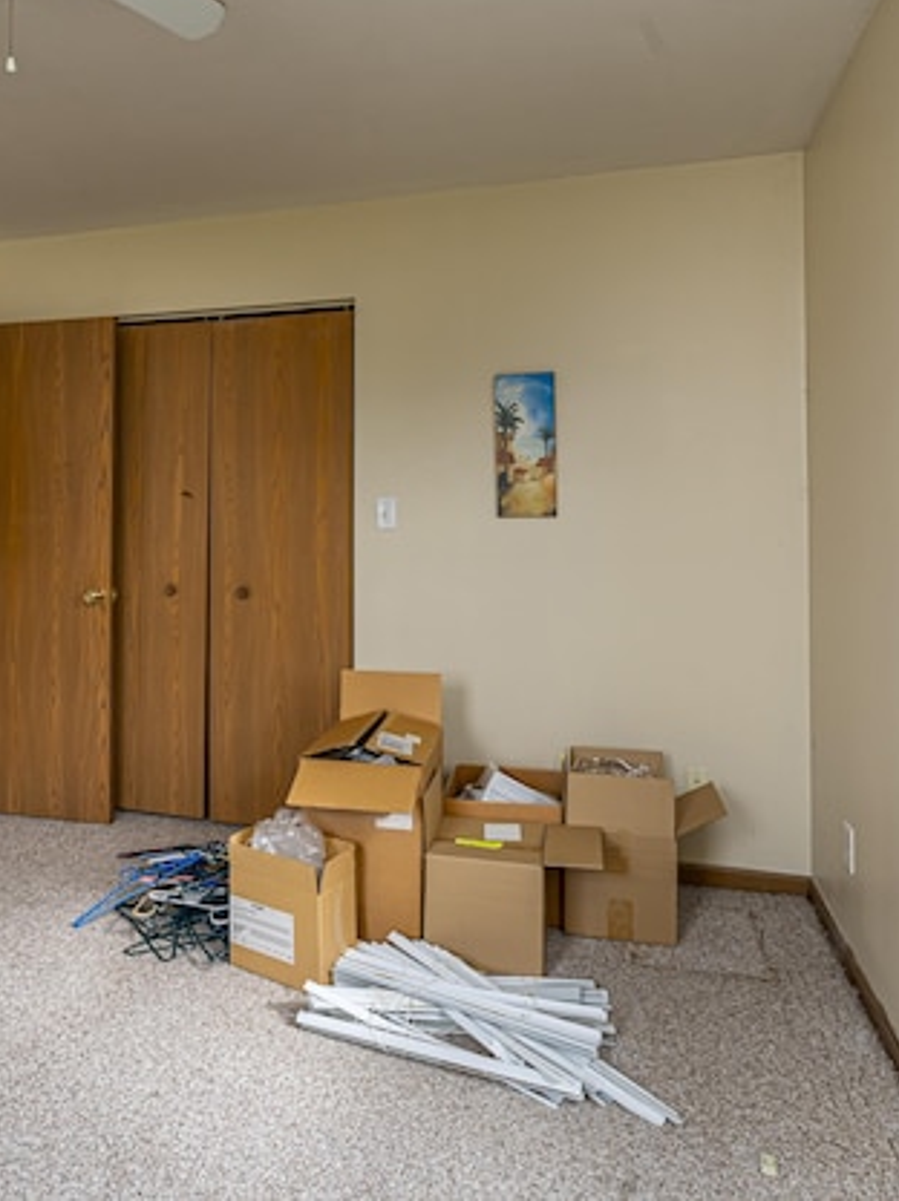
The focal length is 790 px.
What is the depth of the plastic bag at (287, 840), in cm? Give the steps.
Edges: (251, 828), (327, 853)
Physical span ≈ 21.8 cm
Span in the image = √((327 - 251)² + (853 - 828)²) = 80 px
Distance = focal length · physical span / span in the image = 790 · 21.8 / 80 = 215.3 cm
